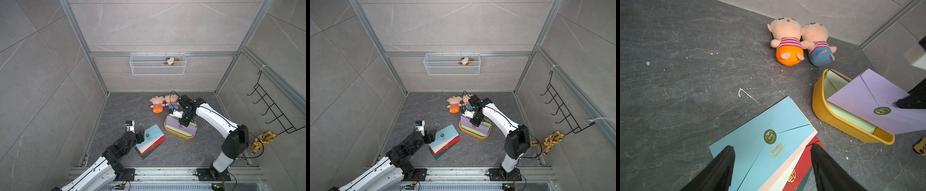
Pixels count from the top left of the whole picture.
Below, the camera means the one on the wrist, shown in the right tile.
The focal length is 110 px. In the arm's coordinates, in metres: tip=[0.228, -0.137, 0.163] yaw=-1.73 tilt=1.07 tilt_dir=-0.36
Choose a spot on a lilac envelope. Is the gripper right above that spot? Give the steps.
Lilac envelope: pixel (865, 99)
Going straight down, the gripper lands at: (747, 159)
Gap right in the picture ≈ 0.243 m
Gap up in the picture ≈ 0.111 m
Picture right, in the arm's axes = (cos(yaw), sin(yaw)) = (cos(-1.73), sin(-1.73)) = (-0.159, -0.987)
Picture up, in the arm's axes = (-sin(yaw), cos(yaw)) = (0.987, -0.159)
Move = gap right × picture right + gap up × picture up = 0.243 × (-0.159, -0.987) + 0.111 × (0.987, -0.159) = (0.071, -0.257) m
Target = tip + move = (0.228, -0.137) + (0.071, -0.257) = (0.299, -0.394) m
Length of the move = √(0.071² + (-0.257)²) = 0.267 m
Lined up (within 0.02 m)? 0.267 ≥ 0.02, so no
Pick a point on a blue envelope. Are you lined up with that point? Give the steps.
Blue envelope: pixel (752, 140)
Going straight down, the gripper lands at: (747, 159)
Gap right in the picture ≈ 0.007 m
Gap up in the picture ≈ 0.032 m
Picture right, in the arm's axes = (cos(yaw), sin(yaw)) = (cos(-1.73), sin(-1.73)) = (-0.159, -0.987)
Picture up, in the arm's axes = (-sin(yaw), cos(yaw)) = (0.987, -0.159)
Move = gap right × picture right + gap up × picture up = 0.007 × (-0.159, -0.987) + 0.032 × (0.987, -0.159) = (0.030, -0.012) m
Target = tip + move = (0.228, -0.137) + (0.030, -0.012) = (0.258, -0.149) m
Length of the move = √(0.030² + (-0.012)²) = 0.032 m
Lined up (within 0.02 m)? 0.032 ≥ 0.02, so no
